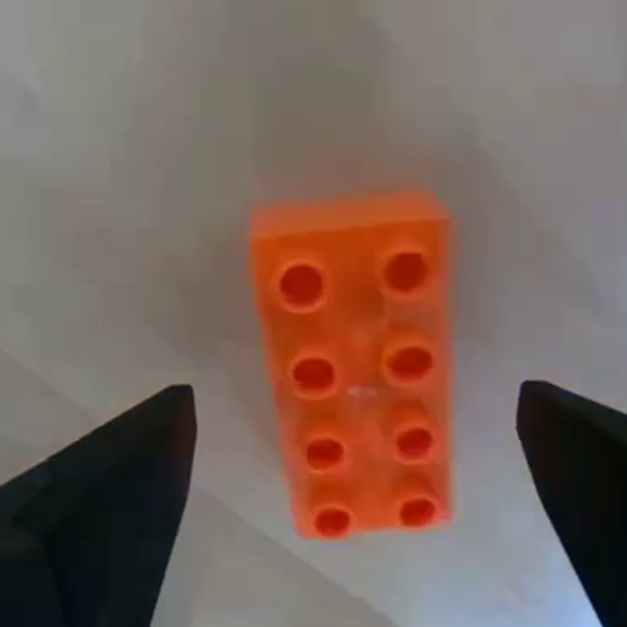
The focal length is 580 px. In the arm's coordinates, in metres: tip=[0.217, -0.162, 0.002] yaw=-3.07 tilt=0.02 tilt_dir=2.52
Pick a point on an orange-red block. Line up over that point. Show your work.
Orange-red block: at (350, 363)
Spot straight below the gripper: (361, 413)
Error right in the image ≈ -0.003 m
Error up in the image ≈ 0.012 m
Image right, in the arm's axes = (cos(yaw), sin(yaw)) = (cos(-3.07), sin(-3.07)) = (-0.997, -0.072)
Image up, in the arm's axes = (-sin(yaw), cos(yaw)) = (0.072, -0.997)
Move = error right × image right + error up × image up = -0.003 × (-0.997, -0.072) + 0.012 × (0.072, -0.997) = (0.004, -0.012) m
Goal = tip + move = (0.217, -0.162) + (0.004, -0.012) = (0.221, -0.174) m
Distance to move = √(0.004² + (-0.012)²) = 0.013 m
Lined up to begin with (within 0.02 m)? 0.013 < 0.02, so yes
